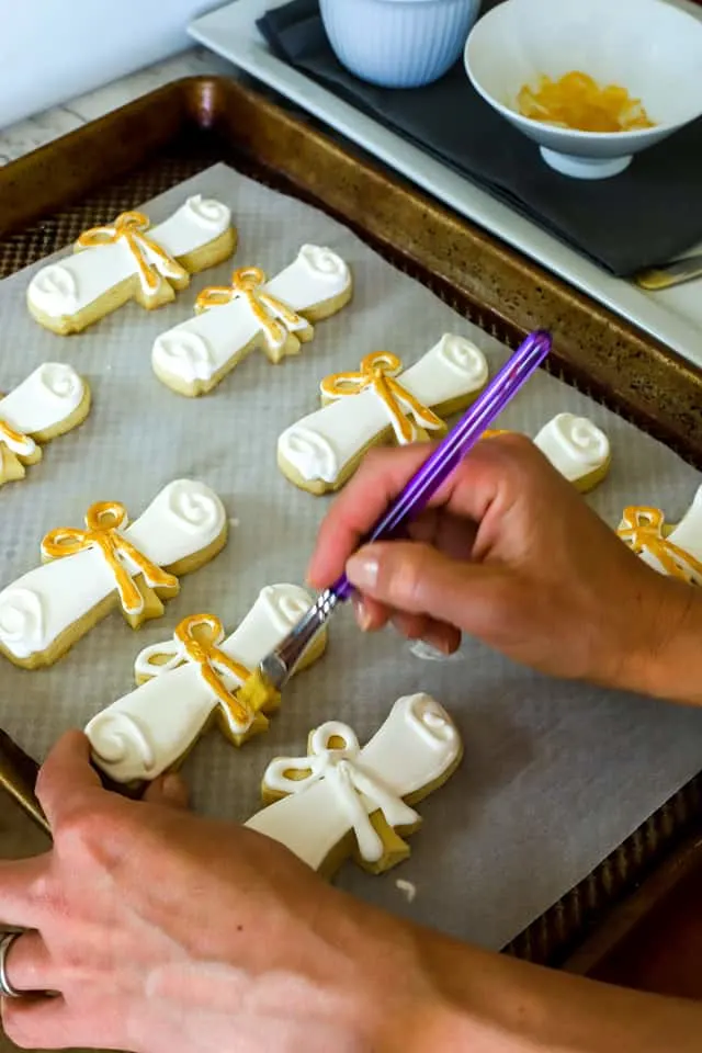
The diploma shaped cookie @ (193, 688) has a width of 0.045 meters.
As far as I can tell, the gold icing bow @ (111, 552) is 0.627 meters from the camera.
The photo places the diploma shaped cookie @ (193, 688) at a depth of 0.597 meters.
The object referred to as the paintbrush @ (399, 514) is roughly 0.152 meters long.
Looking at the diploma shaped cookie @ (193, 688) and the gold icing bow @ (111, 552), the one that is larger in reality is the diploma shaped cookie.
